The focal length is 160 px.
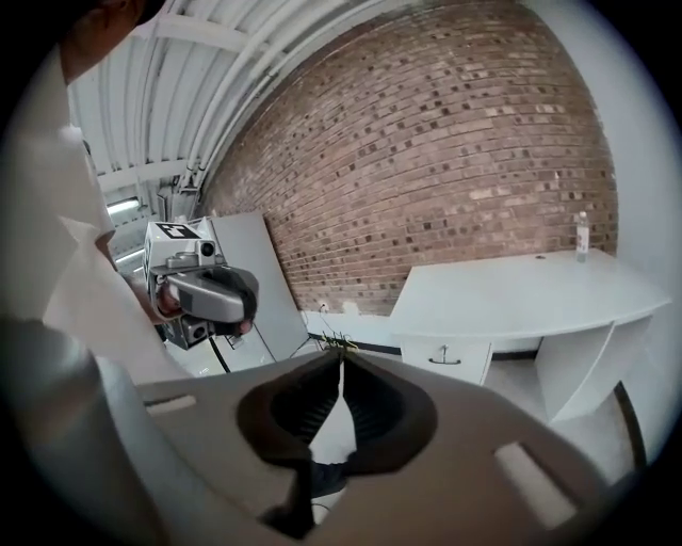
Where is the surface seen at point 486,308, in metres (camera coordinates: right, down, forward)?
(0.470, 0.123, 0.415)

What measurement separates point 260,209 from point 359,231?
1.150m

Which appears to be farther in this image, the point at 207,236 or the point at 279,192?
the point at 279,192

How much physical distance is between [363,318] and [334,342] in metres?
0.499

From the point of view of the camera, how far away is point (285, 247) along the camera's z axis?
60.86 inches

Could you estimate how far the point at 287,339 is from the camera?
155.2 centimetres

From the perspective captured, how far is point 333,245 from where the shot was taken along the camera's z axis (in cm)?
124.7

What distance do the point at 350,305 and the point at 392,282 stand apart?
1.515 feet

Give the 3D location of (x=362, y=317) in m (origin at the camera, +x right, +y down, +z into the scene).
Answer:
(0.176, 0.398, 1.347)

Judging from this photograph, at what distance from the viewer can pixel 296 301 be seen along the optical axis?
176.0 centimetres

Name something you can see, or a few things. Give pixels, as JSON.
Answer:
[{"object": "desk", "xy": [522, 289]}]

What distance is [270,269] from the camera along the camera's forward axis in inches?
58.99

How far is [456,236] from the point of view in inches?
30.90

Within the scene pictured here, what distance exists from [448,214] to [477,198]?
0.608 ft

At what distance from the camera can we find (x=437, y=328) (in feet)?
1.413

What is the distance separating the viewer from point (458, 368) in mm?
470

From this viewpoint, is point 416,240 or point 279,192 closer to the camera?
point 416,240

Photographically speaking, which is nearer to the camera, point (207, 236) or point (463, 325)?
point (463, 325)
